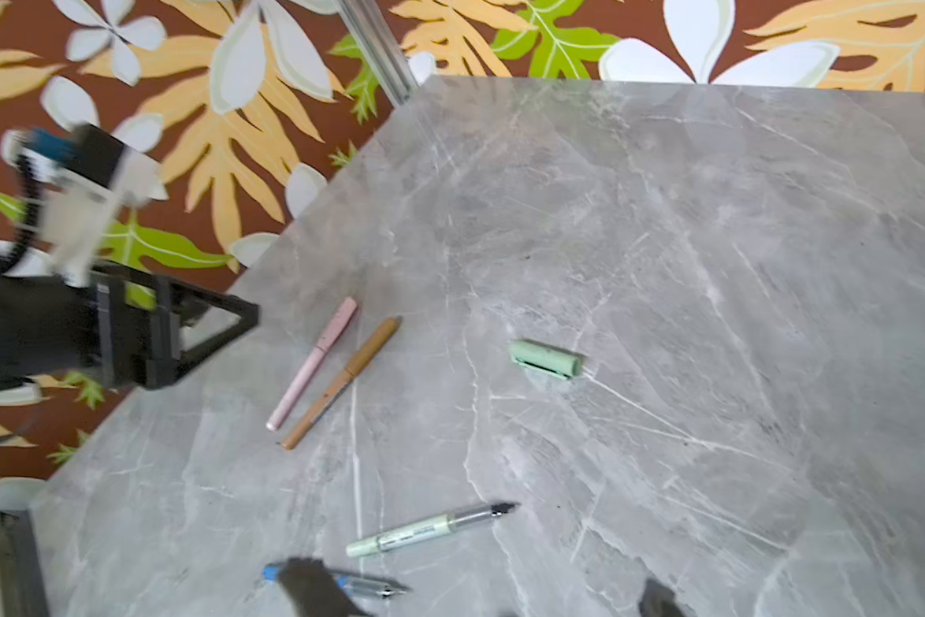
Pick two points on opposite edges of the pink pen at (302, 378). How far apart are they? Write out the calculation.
Real size ≈ 13.5 cm
Edges: (270, 429), (353, 300)
Apparent size = √((353 − 270)² + (429 − 300)²) = 153 px
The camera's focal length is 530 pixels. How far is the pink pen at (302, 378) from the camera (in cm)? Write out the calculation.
Distance from the camera = focal length × real size ÷ apparent size = 530 × 13.5 ÷ 153 = 46.8 cm
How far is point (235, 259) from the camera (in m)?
0.73
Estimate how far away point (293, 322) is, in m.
0.57
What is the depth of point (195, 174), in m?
0.67
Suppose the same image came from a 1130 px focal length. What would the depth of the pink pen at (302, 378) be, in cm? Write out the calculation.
Distance from the camera = focal length × real size ÷ apparent size = 1130 × 13.5 ÷ 153 = 99.7 cm
